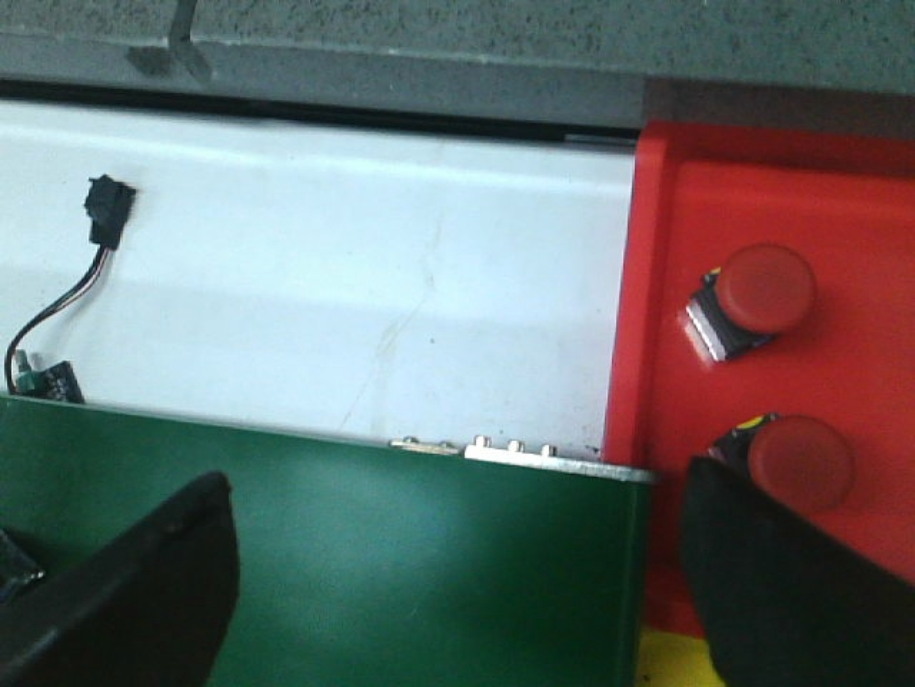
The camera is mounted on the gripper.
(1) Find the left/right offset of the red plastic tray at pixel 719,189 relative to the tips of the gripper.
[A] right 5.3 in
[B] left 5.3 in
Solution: [A]
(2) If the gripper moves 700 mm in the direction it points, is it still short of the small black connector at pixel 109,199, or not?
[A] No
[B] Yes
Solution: [A]
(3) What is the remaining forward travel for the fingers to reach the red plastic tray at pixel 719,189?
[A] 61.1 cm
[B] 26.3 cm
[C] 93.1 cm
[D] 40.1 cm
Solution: [B]
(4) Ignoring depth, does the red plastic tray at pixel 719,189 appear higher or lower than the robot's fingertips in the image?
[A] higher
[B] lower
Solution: [A]
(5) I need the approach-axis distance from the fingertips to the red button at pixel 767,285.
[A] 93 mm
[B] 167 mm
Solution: [B]
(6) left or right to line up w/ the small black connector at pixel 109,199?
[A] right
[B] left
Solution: [B]
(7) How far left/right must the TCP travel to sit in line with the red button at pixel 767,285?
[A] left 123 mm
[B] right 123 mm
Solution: [B]
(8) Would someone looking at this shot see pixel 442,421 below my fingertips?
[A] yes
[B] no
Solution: [B]
